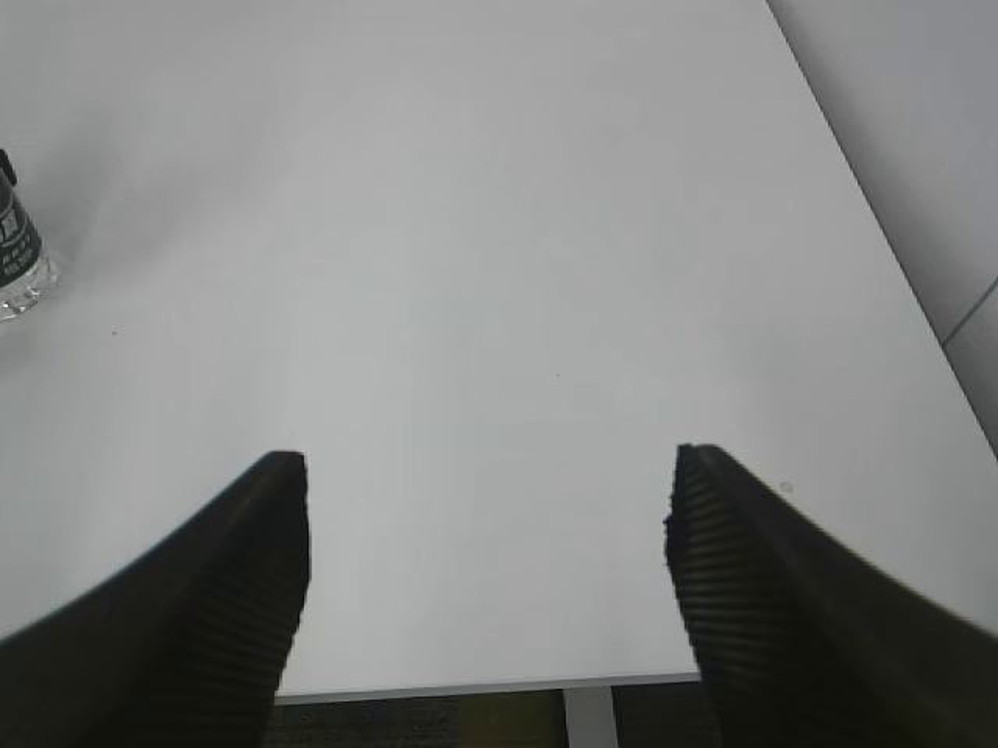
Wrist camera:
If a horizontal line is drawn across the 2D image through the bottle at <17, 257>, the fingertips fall below it.
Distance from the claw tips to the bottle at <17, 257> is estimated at 16in.
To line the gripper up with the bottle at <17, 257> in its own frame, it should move 10in left and 2in down.
